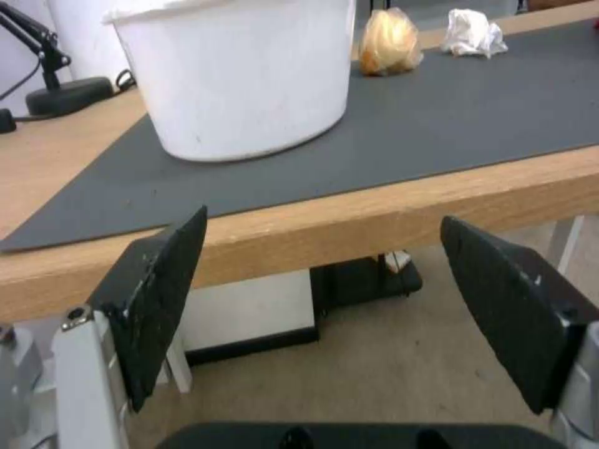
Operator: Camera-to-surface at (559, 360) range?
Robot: 75 mm
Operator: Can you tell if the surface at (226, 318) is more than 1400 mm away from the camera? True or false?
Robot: false
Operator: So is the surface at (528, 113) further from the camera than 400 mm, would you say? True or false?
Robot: false
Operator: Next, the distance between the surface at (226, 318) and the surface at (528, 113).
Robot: 984 mm
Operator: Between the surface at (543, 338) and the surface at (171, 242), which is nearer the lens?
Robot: the surface at (543, 338)
